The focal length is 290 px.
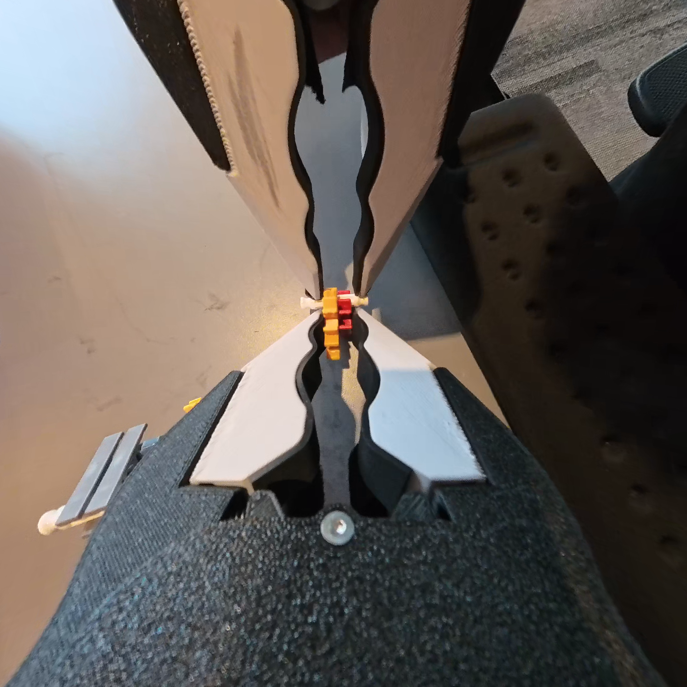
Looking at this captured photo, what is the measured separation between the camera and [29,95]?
0.183 meters

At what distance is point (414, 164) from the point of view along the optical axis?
0.091 meters

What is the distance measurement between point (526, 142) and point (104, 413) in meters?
0.262

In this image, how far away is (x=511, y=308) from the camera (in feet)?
0.444

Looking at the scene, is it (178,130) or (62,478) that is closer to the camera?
(62,478)

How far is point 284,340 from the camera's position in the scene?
109mm

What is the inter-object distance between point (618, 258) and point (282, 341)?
162mm

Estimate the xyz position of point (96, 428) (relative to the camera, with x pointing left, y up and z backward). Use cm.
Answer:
(13.0, -4.5, -15.2)

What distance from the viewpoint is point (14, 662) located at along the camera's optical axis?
136mm

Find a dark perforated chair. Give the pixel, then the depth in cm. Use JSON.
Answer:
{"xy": [557, 297], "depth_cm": 13.5}

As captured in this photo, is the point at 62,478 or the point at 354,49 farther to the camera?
the point at 62,478

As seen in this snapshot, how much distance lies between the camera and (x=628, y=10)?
1029mm

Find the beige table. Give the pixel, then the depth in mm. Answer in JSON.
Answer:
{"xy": [111, 260], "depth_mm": 166}

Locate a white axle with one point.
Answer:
[306,302]

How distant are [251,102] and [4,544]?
229 millimetres

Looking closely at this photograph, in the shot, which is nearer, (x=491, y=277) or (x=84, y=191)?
(x=491, y=277)

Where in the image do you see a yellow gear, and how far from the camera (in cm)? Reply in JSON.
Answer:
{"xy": [331, 327], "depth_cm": 12.7}

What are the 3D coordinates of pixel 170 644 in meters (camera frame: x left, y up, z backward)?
(0.023, -0.041, -0.039)

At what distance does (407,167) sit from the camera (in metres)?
0.091

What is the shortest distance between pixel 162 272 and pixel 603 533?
24.7cm

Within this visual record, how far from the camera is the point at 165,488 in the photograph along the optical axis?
61mm
